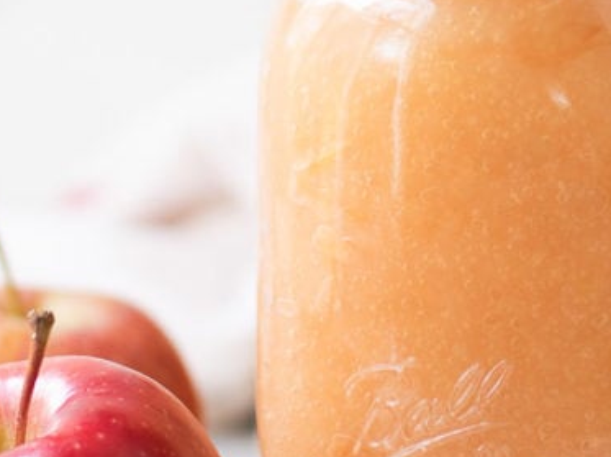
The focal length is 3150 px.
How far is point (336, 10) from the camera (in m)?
0.541
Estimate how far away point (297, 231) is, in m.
0.543
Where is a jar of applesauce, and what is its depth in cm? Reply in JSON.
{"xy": [508, 199], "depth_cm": 52.5}
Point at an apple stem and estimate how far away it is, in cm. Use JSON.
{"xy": [31, 367], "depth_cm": 51.9}
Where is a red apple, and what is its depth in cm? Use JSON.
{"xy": [74, 328], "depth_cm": 60.5}
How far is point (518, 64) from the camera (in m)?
0.525
